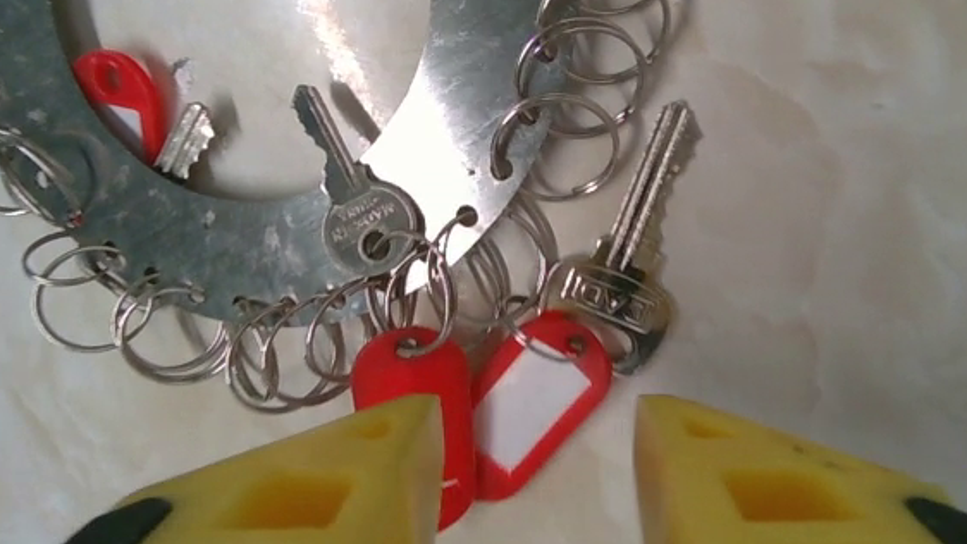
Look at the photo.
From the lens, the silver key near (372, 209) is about 0.132m away.
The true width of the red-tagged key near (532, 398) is 0.021m.
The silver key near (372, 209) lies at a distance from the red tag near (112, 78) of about 0.067m.
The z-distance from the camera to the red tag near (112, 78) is 0.145m.
